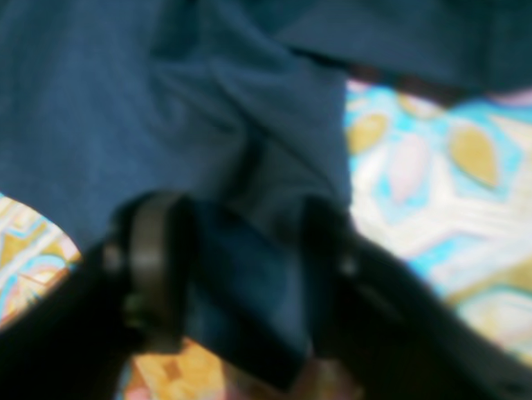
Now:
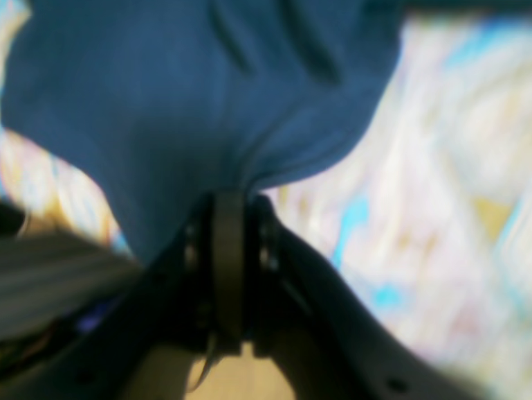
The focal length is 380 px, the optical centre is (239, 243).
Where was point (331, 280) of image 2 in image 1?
on the gripper
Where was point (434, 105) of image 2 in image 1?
hidden
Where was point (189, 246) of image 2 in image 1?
on the gripper
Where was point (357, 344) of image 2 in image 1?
on the gripper
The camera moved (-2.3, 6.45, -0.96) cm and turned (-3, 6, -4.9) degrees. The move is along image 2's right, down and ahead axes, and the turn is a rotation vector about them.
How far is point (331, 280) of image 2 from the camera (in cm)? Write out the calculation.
Same point in image 1: it moves with the camera, so can't triangulate
Estimated depth ≈ 8.2 cm
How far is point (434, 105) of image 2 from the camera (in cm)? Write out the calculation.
Same point in image 1: hidden, so can't triangulate
Estimated depth ≈ 12.2 cm
